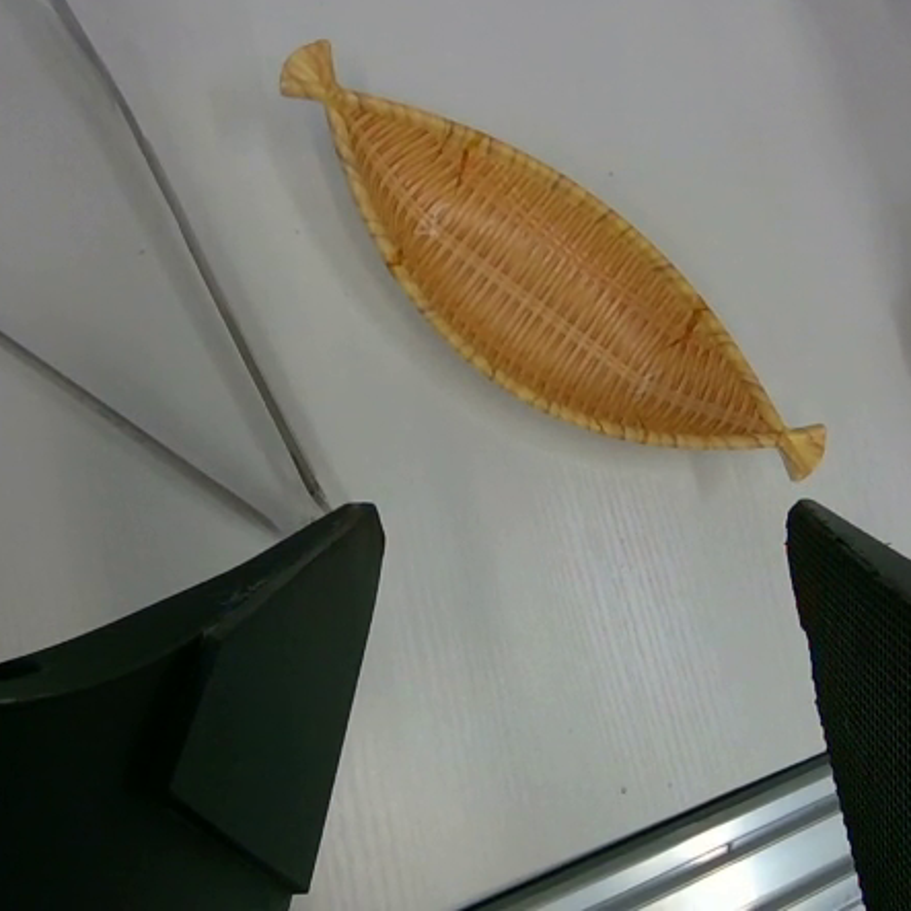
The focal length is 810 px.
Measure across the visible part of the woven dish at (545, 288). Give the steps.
Physical size ≈ 25.4 cm
Edge pixels: (282, 79), (743, 448)
Apparent size = √((743 - 282)² + (448 - 79)²) = 590 px
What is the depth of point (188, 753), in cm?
8.0
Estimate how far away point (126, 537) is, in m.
0.320
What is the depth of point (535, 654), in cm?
36.7
